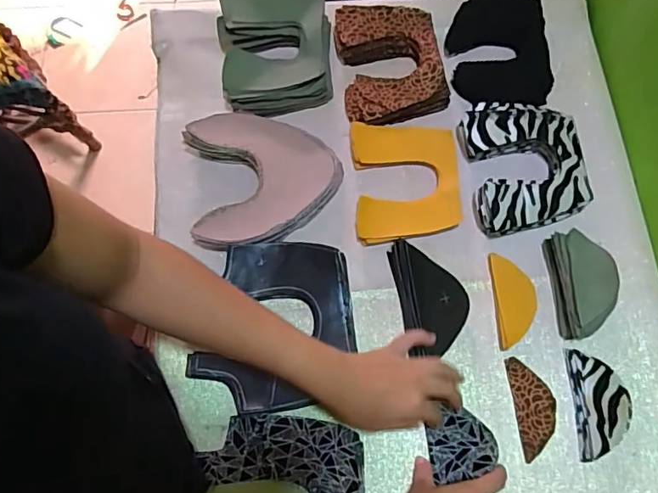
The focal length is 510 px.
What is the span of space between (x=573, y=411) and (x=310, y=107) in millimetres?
484

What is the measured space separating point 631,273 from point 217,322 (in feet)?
1.644

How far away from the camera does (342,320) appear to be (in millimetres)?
551

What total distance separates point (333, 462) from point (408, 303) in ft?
0.625

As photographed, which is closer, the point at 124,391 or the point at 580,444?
the point at 124,391

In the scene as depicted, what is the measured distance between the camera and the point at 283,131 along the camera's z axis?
63.0 centimetres

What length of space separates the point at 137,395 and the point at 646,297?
0.579 m

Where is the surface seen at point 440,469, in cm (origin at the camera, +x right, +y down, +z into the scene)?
(11.4, 23.1, 51.1)

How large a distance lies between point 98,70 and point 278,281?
1.476 metres

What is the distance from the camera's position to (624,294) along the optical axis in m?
0.606

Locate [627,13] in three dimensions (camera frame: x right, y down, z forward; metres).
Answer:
(0.388, -0.302, 0.694)

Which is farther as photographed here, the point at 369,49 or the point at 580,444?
the point at 369,49

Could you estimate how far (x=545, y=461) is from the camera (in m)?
0.535

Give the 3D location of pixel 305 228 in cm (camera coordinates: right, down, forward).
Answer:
(-3.1, -2.0, 63.2)

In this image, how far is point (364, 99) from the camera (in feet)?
2.199

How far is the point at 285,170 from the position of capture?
1.975ft

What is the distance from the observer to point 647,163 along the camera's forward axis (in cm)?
65.7

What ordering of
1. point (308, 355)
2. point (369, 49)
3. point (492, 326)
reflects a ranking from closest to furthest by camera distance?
point (308, 355) → point (492, 326) → point (369, 49)

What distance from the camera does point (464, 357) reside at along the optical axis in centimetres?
56.0

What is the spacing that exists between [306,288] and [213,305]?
16.7cm

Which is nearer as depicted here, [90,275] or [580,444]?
[90,275]

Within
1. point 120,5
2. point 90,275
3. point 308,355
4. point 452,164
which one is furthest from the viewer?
point 120,5

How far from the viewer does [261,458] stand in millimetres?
513
